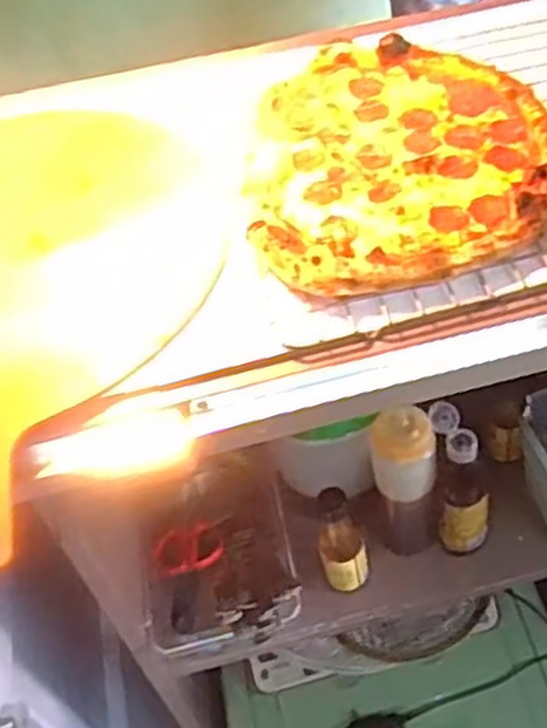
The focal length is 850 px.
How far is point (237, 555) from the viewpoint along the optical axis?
95.5cm

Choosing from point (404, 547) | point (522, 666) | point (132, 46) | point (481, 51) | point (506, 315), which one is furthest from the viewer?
point (132, 46)

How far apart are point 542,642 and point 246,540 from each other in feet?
1.535

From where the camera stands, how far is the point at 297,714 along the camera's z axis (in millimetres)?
1138

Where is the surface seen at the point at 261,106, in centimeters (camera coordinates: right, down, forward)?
(-1.0, -23.2, 75.6)

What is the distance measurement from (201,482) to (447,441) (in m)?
0.319

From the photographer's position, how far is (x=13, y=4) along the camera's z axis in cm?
193.8

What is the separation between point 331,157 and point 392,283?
0.160 meters

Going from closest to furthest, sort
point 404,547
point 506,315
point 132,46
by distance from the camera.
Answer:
1. point 506,315
2. point 404,547
3. point 132,46

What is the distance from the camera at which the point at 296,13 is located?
2016 mm

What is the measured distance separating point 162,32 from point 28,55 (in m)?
0.321

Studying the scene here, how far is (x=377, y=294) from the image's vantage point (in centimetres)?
61.2

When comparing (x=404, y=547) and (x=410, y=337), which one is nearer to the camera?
(x=410, y=337)

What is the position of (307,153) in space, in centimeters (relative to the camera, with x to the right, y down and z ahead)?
(2.9, -18.0, 71.6)

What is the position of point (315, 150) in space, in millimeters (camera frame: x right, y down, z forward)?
(36, -183, 719)

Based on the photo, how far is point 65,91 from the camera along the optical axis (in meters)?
0.904

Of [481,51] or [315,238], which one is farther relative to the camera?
[481,51]

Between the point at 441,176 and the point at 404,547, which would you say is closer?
the point at 441,176

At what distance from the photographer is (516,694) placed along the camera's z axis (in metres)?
1.105

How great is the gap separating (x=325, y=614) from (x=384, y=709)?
0.772 ft

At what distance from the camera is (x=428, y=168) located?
0.679m

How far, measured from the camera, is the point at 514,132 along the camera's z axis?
70.4 centimetres

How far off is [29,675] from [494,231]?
854 millimetres
